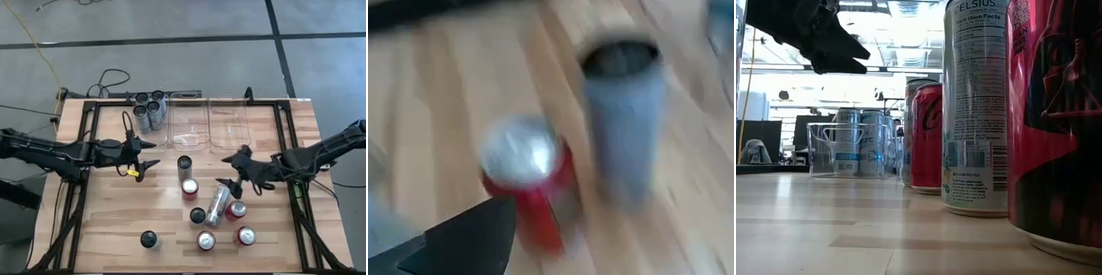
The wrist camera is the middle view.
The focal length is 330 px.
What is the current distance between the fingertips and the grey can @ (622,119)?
Approx. 11.9 cm

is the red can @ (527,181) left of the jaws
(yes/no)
Yes

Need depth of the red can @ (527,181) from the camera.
Approx. 20.9 cm

